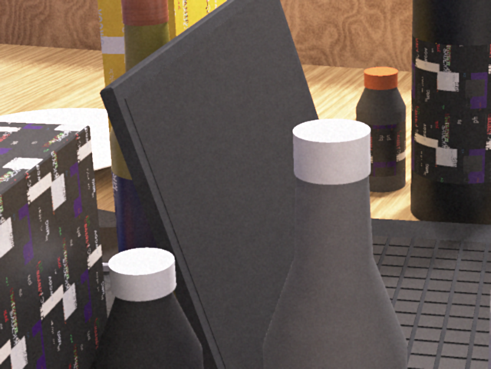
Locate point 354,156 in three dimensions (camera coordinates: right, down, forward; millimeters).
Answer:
(41, -11, 432)

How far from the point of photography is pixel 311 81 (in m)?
1.41

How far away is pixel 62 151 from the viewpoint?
0.49 metres

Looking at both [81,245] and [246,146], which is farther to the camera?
[246,146]

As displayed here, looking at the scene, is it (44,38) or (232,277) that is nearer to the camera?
(232,277)

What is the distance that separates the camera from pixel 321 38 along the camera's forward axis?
146.9 centimetres

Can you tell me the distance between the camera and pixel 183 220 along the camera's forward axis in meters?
0.63

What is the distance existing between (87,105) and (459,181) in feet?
1.84

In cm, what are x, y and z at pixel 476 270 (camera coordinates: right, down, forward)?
(17.0, 6.3, 83.4)

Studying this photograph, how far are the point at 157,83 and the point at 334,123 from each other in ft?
0.68

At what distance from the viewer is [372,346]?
449 millimetres

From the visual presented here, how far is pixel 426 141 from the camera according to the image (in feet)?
3.07

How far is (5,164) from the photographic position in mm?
471

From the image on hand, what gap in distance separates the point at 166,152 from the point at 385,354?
218mm

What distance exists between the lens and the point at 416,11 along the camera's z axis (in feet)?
3.00

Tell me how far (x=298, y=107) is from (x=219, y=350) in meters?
0.30

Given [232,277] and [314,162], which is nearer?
[314,162]

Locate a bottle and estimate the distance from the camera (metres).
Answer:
[384,127], 1.012 metres
